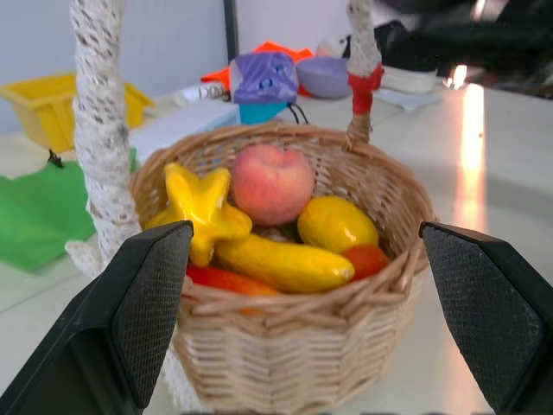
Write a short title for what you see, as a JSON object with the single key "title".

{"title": "Wicker Basket of Colorful Fruit on a Table"}

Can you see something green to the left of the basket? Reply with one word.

Yes

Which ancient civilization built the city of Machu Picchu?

The Inca

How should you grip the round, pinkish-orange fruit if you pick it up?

Gently, without squeezing hard

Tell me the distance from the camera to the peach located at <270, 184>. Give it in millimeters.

257

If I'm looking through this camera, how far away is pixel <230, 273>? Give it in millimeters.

223

